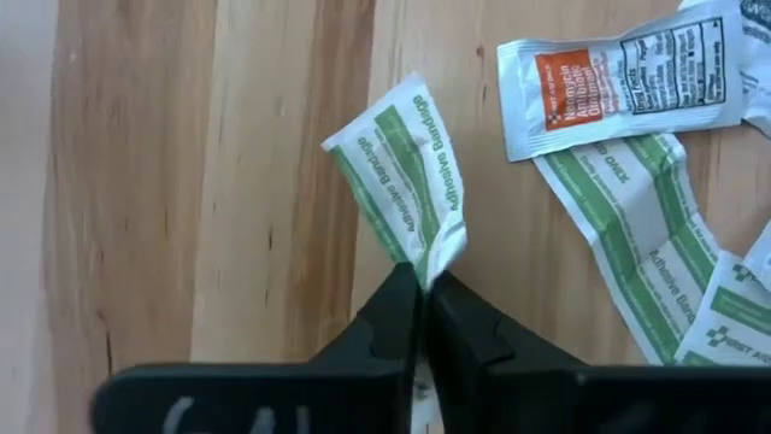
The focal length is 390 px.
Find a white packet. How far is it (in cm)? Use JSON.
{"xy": [563, 104], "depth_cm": 7.6}
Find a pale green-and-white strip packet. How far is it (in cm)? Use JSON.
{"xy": [727, 339], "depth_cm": 8.0}
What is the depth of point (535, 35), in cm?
7.4
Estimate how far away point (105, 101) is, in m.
0.08
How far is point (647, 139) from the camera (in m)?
0.08
